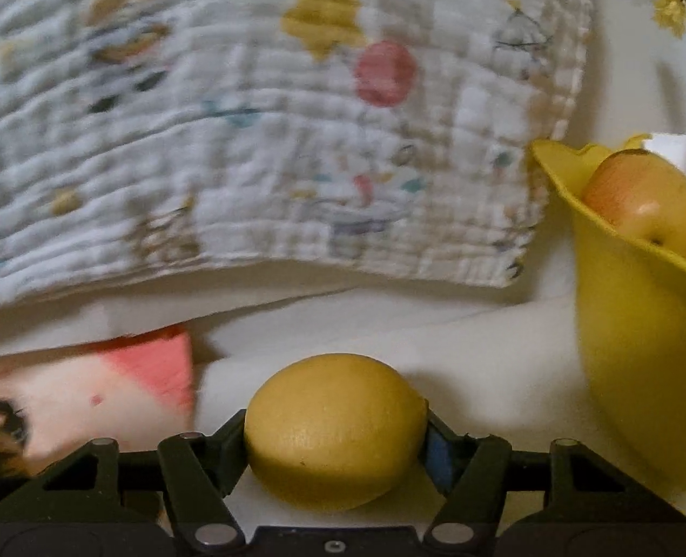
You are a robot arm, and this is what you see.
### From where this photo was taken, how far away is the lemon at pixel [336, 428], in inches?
4.0 inches

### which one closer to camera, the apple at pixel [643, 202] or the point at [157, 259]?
The apple at pixel [643, 202]

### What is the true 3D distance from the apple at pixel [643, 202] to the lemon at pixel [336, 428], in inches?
5.1 inches

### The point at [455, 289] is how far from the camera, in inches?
8.4 inches

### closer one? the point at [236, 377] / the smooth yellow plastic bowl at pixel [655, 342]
The smooth yellow plastic bowl at pixel [655, 342]

